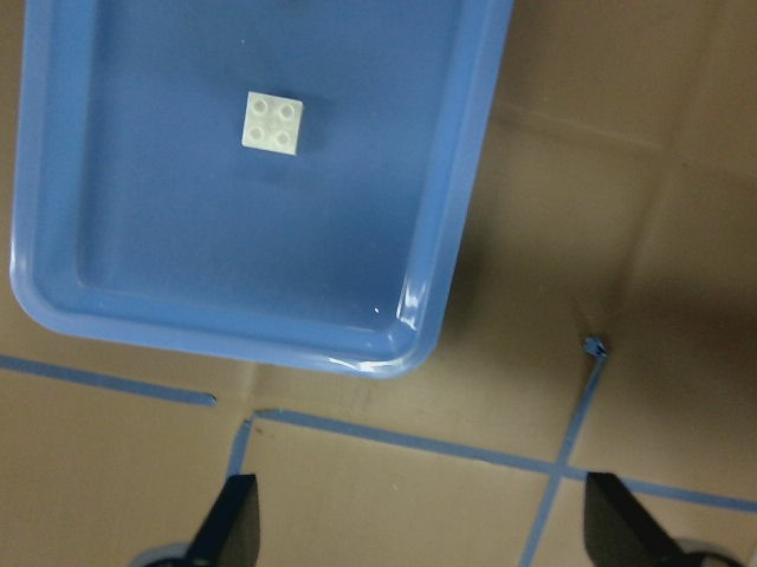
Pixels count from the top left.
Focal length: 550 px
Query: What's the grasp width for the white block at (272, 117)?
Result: 3.5 cm
